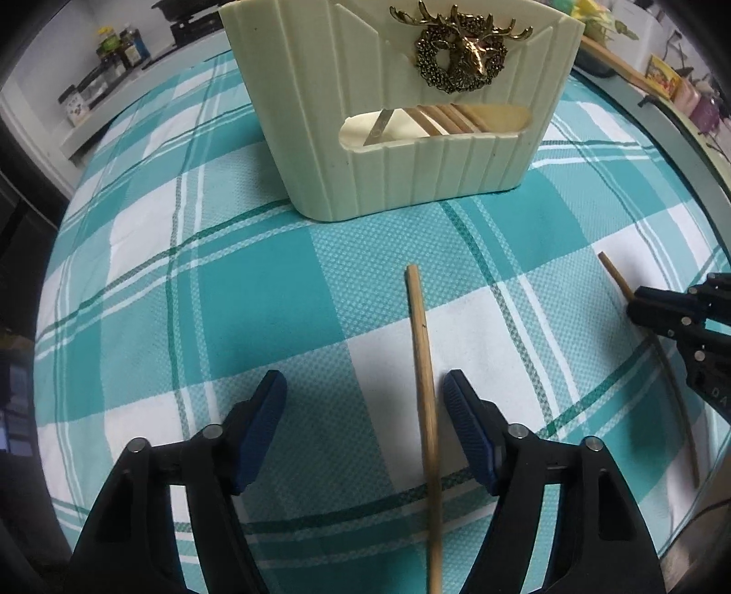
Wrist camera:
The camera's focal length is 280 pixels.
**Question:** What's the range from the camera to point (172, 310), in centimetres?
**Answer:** 14.1 centimetres

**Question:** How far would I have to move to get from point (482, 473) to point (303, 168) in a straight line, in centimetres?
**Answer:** 13.7 centimetres

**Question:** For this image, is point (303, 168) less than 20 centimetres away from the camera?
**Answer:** Yes

